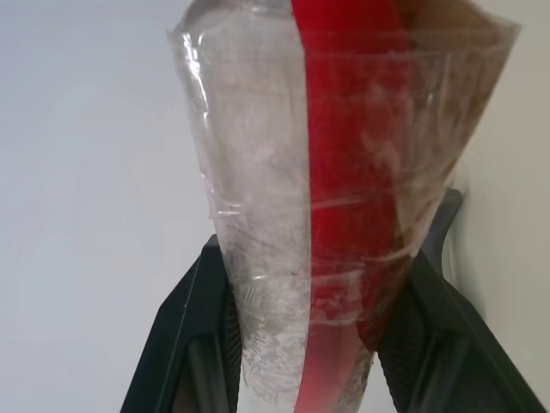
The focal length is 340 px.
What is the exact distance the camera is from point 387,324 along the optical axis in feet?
0.231

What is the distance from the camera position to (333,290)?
0.062m

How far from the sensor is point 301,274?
0.200 ft

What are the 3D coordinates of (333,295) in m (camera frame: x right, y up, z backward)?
(0.011, -0.016, -0.062)

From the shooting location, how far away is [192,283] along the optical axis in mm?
67

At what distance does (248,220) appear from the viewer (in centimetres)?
6.1

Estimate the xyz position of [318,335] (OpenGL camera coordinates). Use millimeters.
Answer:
(9, -25, -68)

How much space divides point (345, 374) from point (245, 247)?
40 mm

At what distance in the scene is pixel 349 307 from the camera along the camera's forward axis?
0.064m

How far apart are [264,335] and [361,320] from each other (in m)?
0.021

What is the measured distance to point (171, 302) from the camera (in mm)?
65

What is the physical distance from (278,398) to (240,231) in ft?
0.166

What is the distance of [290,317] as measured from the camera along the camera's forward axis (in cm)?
6.7

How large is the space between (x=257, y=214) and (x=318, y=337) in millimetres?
29

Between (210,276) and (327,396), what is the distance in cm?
4.4

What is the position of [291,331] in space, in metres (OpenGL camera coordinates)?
(0.003, -0.025, -0.069)

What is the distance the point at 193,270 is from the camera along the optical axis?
72 millimetres
